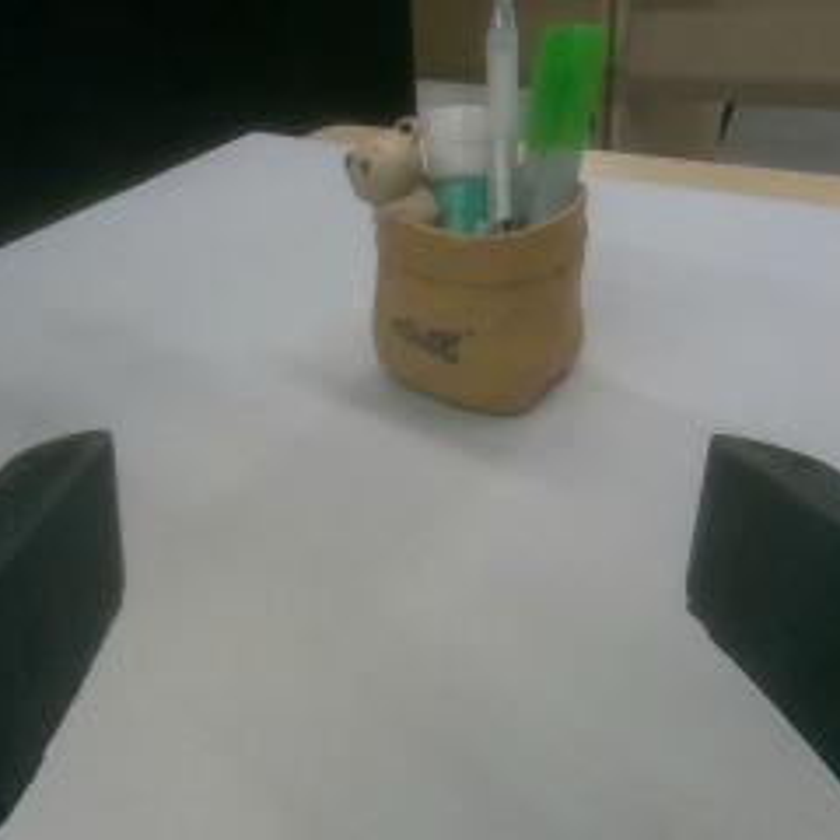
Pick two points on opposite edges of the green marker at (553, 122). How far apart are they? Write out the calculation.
Real size ≈ 2.1 cm
Edge pixels: (530, 117), (588, 130)
Size in the image = √((588 - 530)² + (130 - 117)²) = 59 px
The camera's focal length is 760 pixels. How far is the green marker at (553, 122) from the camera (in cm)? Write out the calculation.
Depth = focal length × real size / size in the image = 760 × 2.1 / 59 = 27.1 cm
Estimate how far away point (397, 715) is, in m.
0.205
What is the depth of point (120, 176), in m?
0.914
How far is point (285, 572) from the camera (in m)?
0.253
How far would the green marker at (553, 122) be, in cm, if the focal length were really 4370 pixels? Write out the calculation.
Depth = focal length × real size / size in the image = 4370 × 2.1 / 59 = 155.5 cm
